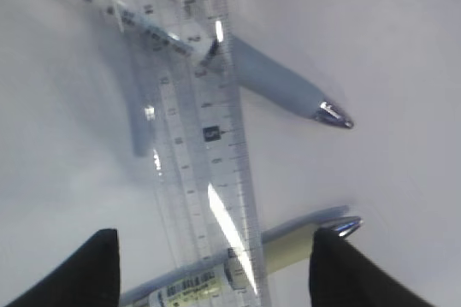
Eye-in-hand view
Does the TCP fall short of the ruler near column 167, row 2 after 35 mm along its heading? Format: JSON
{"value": false}
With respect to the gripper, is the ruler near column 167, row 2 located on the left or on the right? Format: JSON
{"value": "left"}
